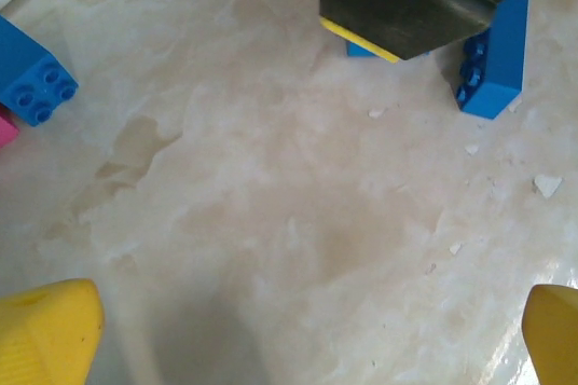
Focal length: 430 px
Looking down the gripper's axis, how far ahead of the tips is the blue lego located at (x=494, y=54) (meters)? 0.145 meters
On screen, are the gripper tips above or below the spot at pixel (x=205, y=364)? above
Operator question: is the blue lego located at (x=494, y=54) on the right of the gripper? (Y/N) Y
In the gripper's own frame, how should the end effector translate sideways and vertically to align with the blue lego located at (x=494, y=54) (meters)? right 0.092 meters, then up 0.022 meters
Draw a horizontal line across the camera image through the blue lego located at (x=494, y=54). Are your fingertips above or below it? below
